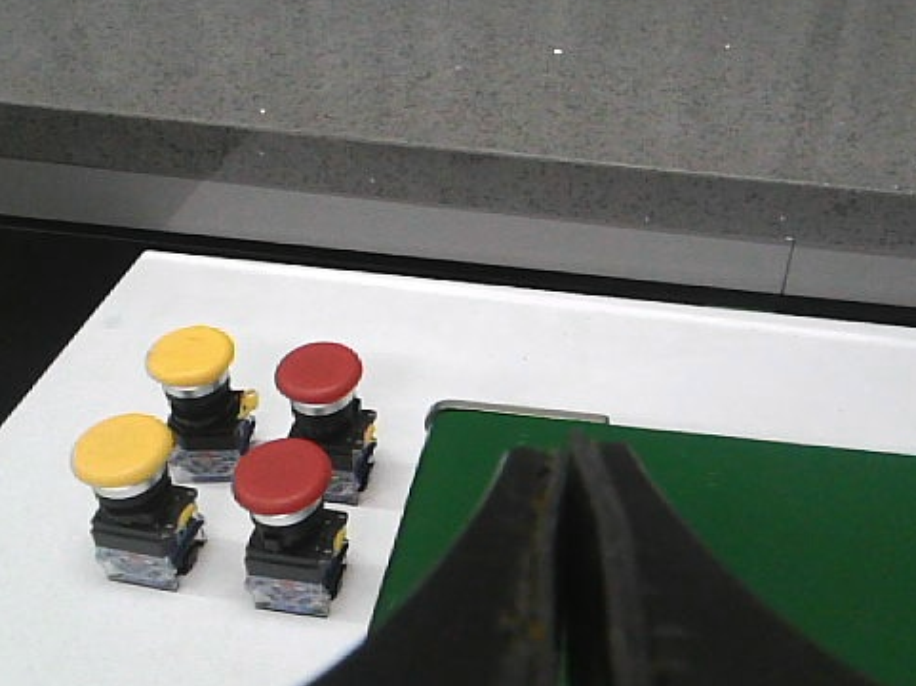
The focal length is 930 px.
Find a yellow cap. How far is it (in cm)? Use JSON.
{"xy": [193, 355], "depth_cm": 42.3}
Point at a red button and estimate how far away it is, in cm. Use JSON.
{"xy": [282, 477], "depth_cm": 36.8}
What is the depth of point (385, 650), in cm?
7.1
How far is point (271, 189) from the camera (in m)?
0.580
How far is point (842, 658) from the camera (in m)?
0.322
